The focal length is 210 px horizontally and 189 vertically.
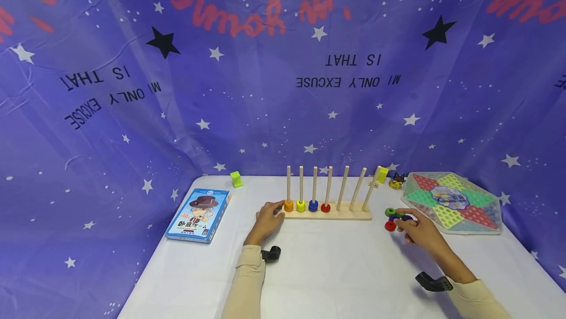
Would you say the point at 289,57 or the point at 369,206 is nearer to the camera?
the point at 289,57

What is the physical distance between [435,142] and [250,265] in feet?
2.28

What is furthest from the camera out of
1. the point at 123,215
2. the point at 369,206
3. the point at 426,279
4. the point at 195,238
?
the point at 369,206

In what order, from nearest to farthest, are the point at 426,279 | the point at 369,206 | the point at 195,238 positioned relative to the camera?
the point at 426,279 → the point at 195,238 → the point at 369,206

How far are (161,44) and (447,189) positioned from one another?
3.123ft

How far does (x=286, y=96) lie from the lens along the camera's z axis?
570 millimetres

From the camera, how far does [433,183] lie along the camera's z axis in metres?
0.73

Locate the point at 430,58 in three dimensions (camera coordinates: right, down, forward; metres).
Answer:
(0.359, -0.277, 0.510)

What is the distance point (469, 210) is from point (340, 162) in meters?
0.42

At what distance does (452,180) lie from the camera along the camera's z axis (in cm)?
73.4

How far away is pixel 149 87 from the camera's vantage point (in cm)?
52.8

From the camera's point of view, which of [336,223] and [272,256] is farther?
[336,223]

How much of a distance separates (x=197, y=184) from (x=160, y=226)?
18.6cm

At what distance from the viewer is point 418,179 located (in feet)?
2.45

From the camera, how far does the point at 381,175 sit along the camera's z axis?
2.338 feet

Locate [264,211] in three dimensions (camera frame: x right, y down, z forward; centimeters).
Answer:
(-5.8, 16.9, 61.4)

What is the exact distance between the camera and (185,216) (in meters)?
0.63

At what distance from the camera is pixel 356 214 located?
64.3 cm

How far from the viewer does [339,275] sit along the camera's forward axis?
0.50 metres

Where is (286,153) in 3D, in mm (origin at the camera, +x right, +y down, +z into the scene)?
(9, -25, 711)

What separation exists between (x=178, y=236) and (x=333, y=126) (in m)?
0.57

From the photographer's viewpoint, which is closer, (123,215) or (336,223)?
(123,215)

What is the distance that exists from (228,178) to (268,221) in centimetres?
30.1
